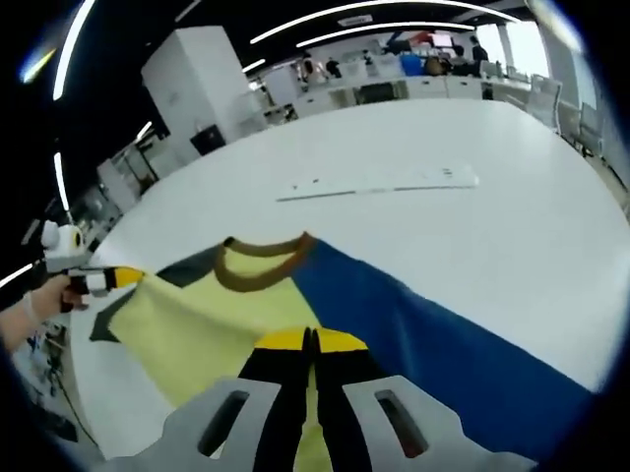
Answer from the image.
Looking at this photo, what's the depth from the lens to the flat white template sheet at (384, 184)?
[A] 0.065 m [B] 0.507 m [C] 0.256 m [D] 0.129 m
[C]
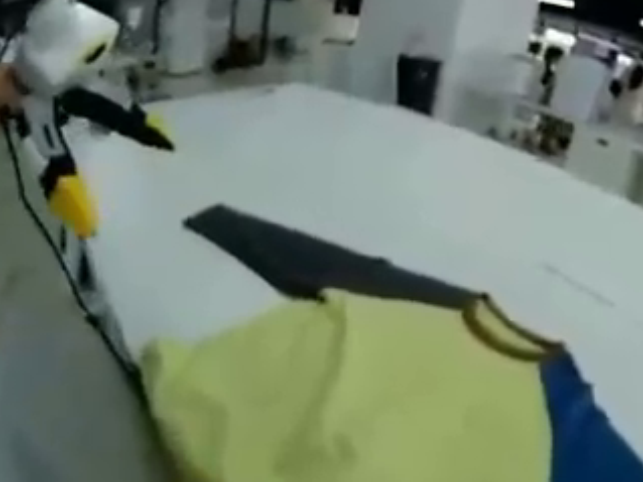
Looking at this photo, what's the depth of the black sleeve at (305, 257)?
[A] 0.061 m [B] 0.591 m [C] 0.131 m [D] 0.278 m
[B]
